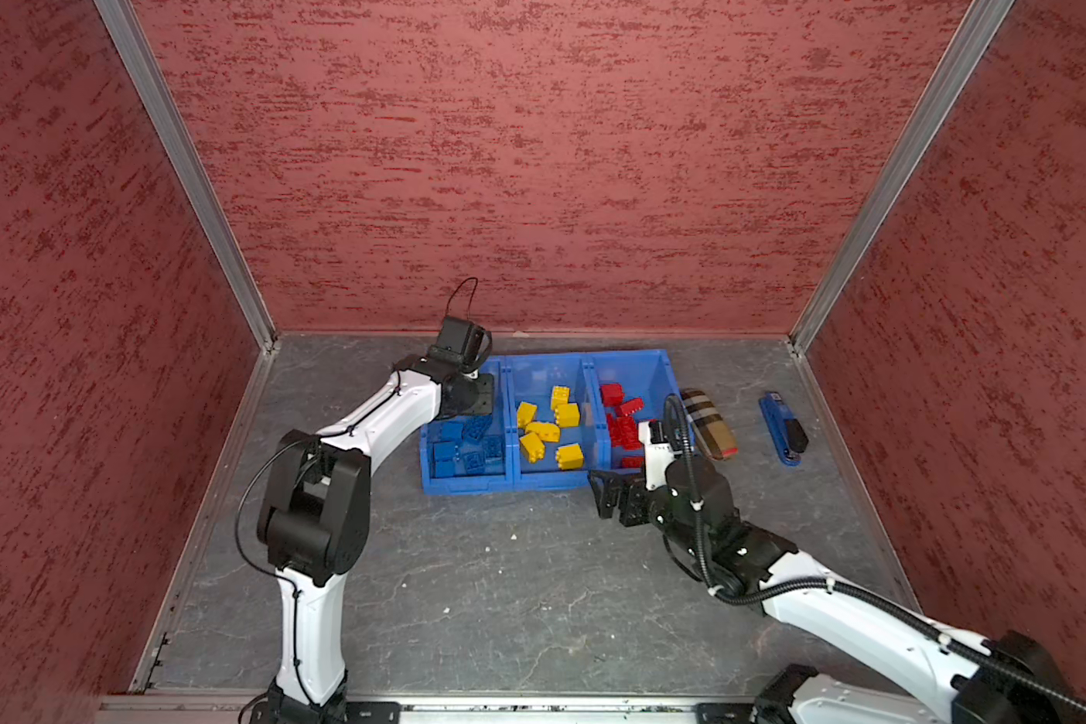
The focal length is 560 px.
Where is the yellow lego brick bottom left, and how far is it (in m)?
(571, 456), 1.008 m
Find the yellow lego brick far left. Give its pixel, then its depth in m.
(546, 432), 1.052 m
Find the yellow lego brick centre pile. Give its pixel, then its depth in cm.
(566, 414), 106.5 cm
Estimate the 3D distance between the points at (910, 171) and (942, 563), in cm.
64.0
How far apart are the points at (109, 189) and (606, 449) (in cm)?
83.4
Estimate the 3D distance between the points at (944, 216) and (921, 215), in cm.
5.8
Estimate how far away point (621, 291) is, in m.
1.164
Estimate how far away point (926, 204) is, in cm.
90.9
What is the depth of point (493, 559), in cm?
92.3
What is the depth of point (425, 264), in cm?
112.3
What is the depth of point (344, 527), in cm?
53.5
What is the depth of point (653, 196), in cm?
99.7
